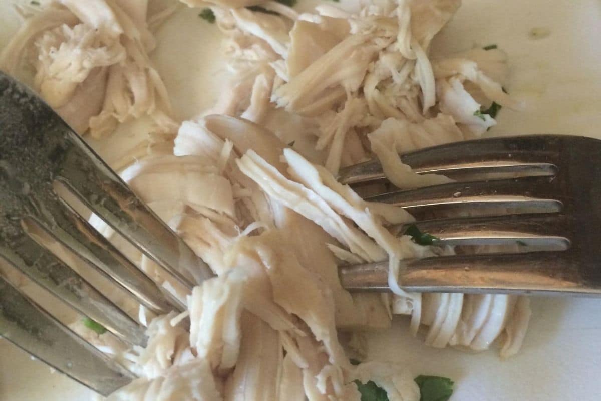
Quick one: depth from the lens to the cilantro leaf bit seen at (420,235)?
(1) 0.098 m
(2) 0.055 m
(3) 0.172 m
(3)
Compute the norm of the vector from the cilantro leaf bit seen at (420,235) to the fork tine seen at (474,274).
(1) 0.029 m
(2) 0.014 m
(2)
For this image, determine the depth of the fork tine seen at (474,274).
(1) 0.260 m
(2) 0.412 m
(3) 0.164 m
(3)
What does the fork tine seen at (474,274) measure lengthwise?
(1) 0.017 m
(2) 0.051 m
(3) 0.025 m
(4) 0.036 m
(2)
